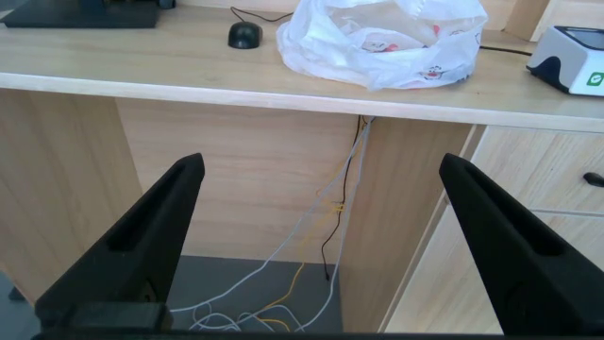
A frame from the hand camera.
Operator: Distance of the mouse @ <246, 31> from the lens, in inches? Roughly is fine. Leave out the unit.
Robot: 20
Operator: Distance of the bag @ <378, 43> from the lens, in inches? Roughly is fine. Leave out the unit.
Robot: 20
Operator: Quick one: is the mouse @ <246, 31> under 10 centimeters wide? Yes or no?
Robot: Yes.
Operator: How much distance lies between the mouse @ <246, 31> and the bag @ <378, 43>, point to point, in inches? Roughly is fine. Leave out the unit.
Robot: 9
